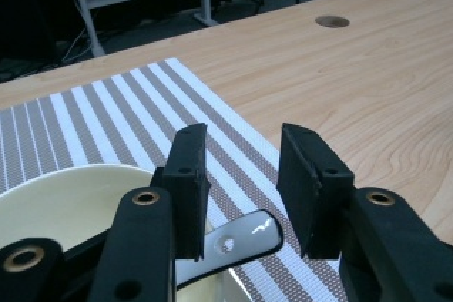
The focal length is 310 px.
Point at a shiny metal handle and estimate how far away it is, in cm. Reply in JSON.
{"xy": [241, 237], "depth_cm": 11.0}
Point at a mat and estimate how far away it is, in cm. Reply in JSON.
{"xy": [94, 110], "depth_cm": 31.2}
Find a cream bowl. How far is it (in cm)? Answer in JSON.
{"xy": [60, 211], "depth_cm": 15.9}
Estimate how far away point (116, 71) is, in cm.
37.0
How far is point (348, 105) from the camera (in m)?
0.300
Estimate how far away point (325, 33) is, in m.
0.427
